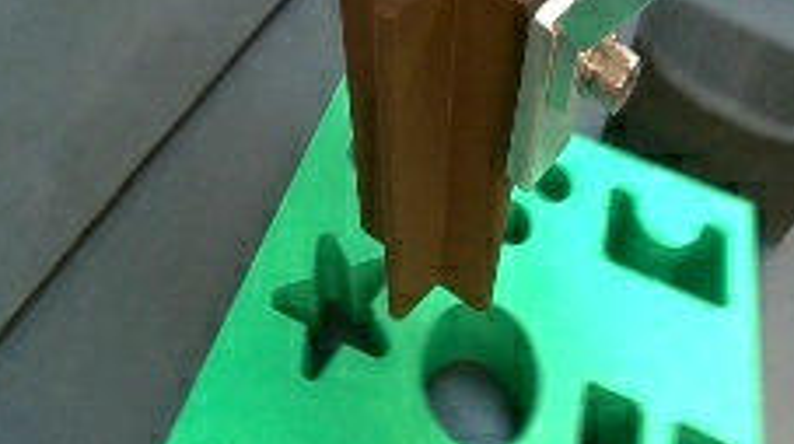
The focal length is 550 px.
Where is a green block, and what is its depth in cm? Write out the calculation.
Location: (620, 337)
Edges: (211, 360), (757, 360)
Size in the image = 757 - 211 = 546 px
Physical size ≈ 24.6 cm
Distance from the camera = focal length × physical size / size in the image = 550 × 24.6 / 546 = 24.8 cm
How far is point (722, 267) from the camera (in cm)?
27.9
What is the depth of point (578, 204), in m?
0.286
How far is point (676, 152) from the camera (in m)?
0.343
